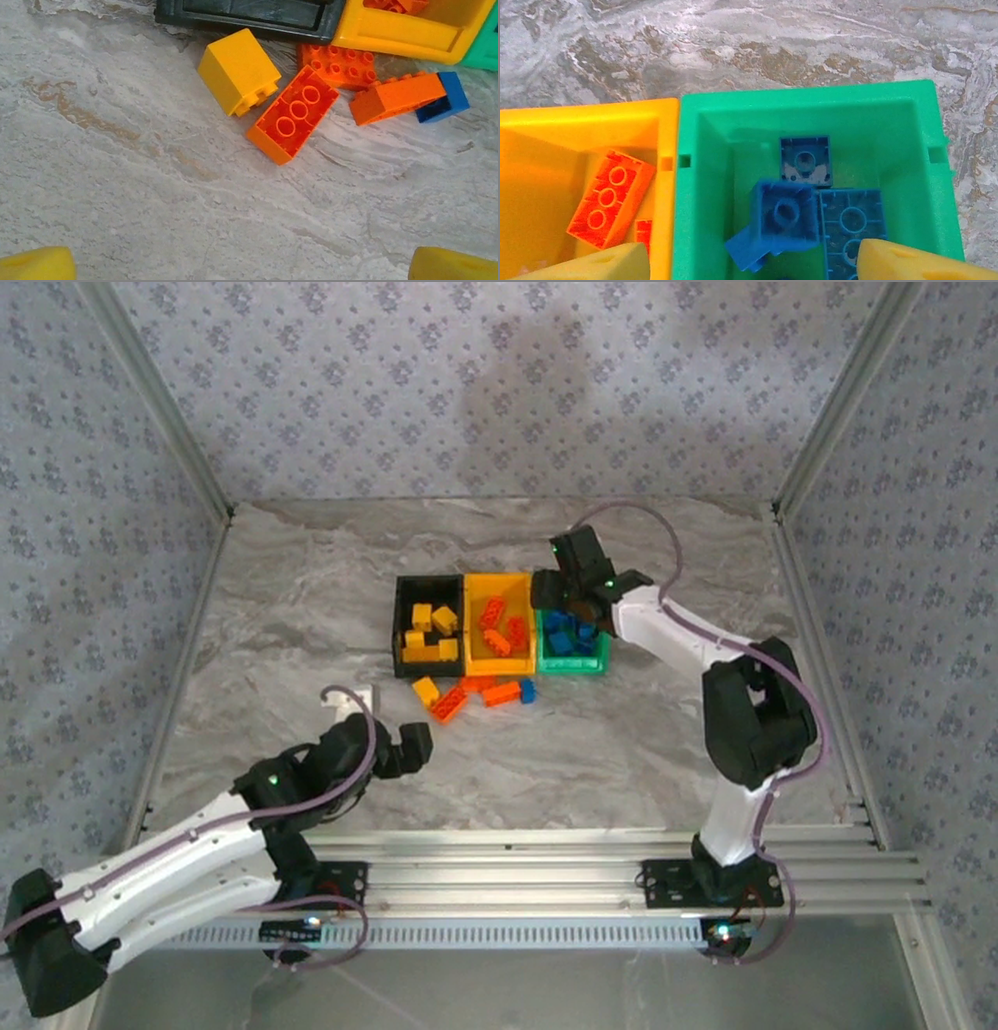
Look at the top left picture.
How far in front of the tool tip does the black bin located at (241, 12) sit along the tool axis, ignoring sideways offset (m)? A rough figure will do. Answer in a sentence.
In the gripper's forward direction, the gap from the tips to the black bin located at (241, 12) measures 0.16 m.

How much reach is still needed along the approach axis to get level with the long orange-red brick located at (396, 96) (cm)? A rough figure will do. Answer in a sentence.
Counting only the direction the gripper points, the long orange-red brick located at (396, 96) is ahead of the jaw tips by 16 cm.

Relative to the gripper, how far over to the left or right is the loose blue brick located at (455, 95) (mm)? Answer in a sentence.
Centering the tool tip on the loose blue brick located at (455, 95) calls for a sideways translation of 163 mm right.

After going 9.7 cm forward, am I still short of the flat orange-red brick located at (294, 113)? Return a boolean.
true

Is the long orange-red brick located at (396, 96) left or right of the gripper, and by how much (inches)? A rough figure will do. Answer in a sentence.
Measured left/right from the fingertips, the long orange-red brick located at (396, 96) sits 4 in right.

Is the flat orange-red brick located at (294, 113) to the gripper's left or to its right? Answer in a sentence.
From the hand's current position, the flat orange-red brick located at (294, 113) is to the right.

